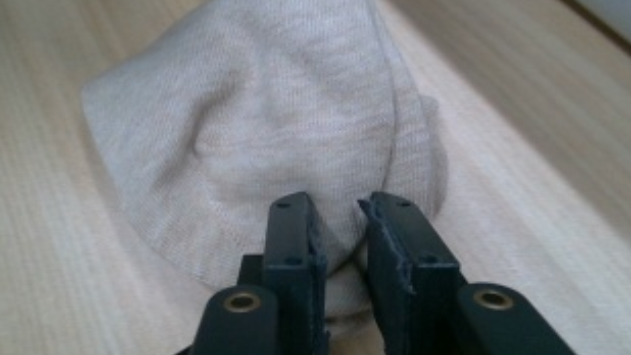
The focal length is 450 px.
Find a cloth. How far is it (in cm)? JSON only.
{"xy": [268, 107], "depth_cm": 9.8}
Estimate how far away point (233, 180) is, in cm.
9.6
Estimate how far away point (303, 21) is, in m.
0.099
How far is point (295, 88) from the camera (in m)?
0.097
